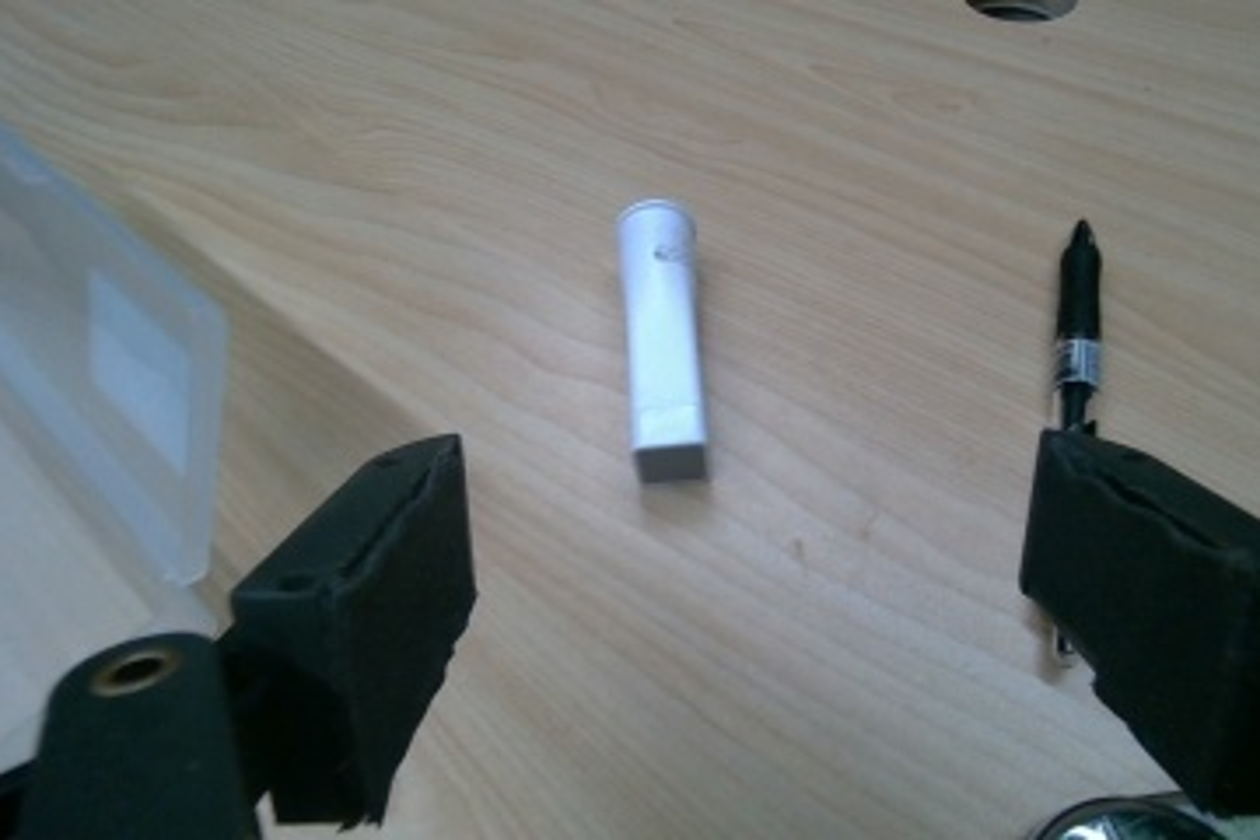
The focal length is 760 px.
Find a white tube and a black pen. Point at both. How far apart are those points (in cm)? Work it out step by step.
White tube: at (666, 344), depth ≈ 20.3 cm
Black pen: at (1076, 323), depth ≈ 21.5 cm
Difference across the image ≈ 11.6 cm
Depth difference = 21.5 − 20.3 = 1.2 cm
Straight-line distance = √(difference across the image² + depth difference²) = √(11.6² + 1.2²) = 11.7 cm
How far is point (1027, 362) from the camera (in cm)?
21.8
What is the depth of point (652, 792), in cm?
15.8
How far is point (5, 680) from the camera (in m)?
0.18
